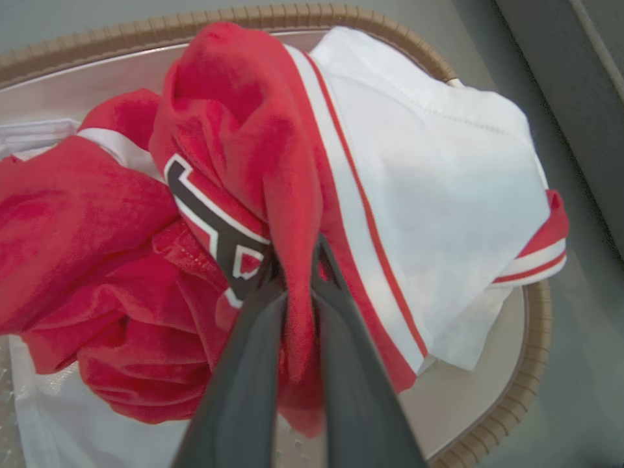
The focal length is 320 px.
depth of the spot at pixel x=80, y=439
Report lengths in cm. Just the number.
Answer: 15.9
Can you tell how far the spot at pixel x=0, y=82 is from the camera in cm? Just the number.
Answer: 11.9
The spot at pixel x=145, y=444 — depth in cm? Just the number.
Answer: 17.4
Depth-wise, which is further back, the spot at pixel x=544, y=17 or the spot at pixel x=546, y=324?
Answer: spot at pixel x=544, y=17
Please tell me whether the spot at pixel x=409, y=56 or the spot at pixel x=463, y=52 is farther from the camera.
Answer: spot at pixel x=463, y=52
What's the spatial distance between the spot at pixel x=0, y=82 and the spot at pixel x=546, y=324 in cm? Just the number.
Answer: 28.0
